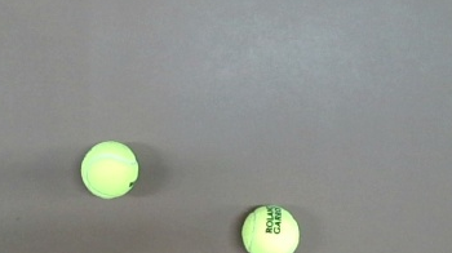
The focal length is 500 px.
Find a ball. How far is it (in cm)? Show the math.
Location: (270, 229)
Edge pixels: (242, 234), (298, 234)
Span in pixels = 298 - 242 = 56 px
True span ≈ 6.7 cm
Depth = focal length · true span / span in pixels = 500 · 6.7 / 56 = 59.8 cm
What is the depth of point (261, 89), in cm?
62.4
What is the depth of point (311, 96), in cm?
62.4
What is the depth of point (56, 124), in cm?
63.0
